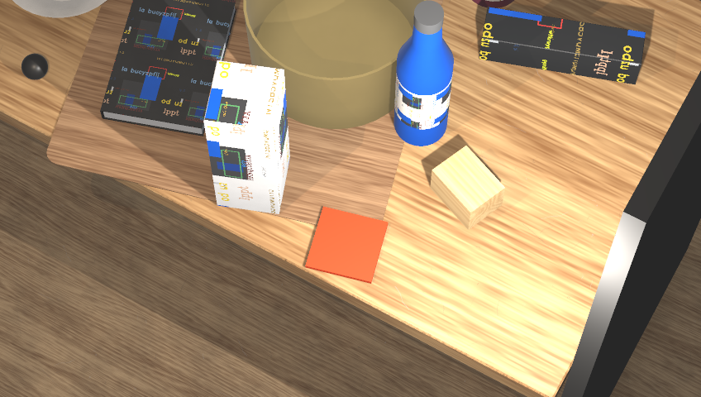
Question: From this vantage point, how far off is the block at pixel 467,187?
Answer: 6.1 feet

Question: From this vantage point, how far off is the ball at pixel 34,66?
Answer: 6.3 feet

Question: From this vantage point, how far off is the tile at pixel 346,245?
Answer: 6.1 feet

Question: From this vantage point, how far off is the surface at 424,126?
Answer: 6.1 feet

Question: From this vantage point, how far off is the bottle at pixel 423,79?
Answer: 5.9 feet

Question: From this vantage point, how far off is the surface at 188,381?
Answer: 8.0 feet

Question: Quick one: the surface at 123,257 or the surface at 140,121, which is farther out from the camera?
Answer: the surface at 123,257

